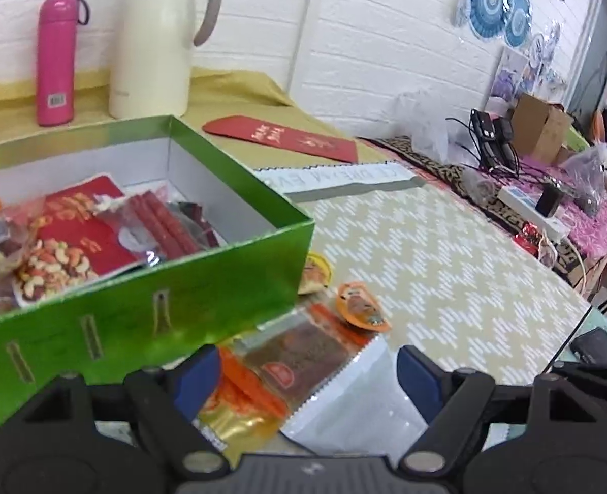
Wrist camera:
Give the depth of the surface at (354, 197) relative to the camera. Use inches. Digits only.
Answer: 16.4
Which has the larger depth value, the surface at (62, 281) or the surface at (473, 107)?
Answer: surface at (473, 107)
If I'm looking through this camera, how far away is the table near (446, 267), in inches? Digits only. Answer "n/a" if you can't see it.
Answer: 13.2
